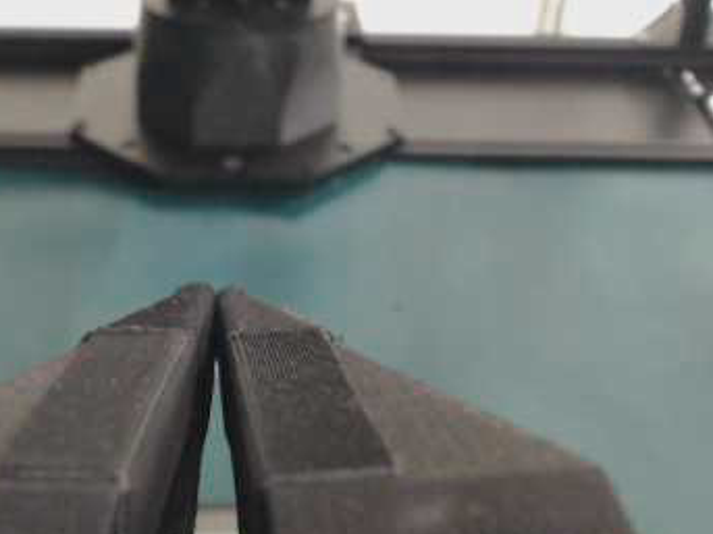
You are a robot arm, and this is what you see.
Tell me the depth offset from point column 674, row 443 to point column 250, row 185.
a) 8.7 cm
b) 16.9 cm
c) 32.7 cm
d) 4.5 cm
b
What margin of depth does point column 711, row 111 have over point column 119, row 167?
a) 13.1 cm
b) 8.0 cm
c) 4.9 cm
a
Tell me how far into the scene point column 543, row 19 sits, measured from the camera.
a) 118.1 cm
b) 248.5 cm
a
